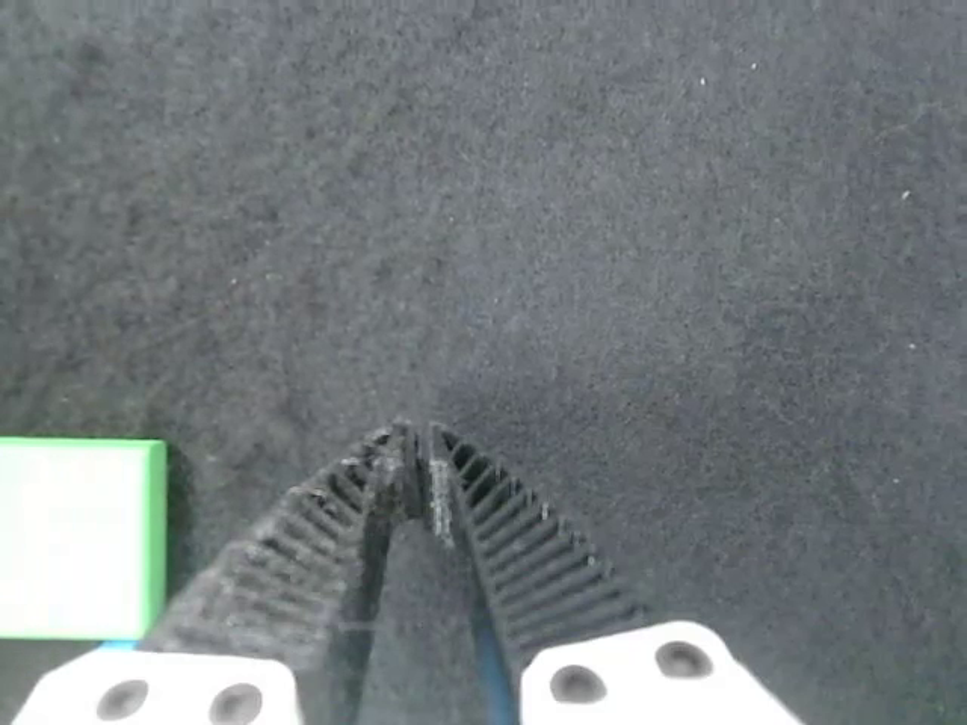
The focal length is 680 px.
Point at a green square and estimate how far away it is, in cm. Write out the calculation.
Pixel: (82, 502)
Edge pixels: (83, 440), (83, 638)
Size in pixels = 638 - 440 = 198 px
True size: about 3.5 cm
Depth = focal length * true size / size in pixels = 680 * 3.5 / 198 = 12.0 cm
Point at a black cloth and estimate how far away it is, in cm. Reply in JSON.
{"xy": [639, 242], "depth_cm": 13.6}
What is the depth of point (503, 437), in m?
0.136
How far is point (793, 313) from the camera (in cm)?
13.8
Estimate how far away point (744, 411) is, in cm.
13.9
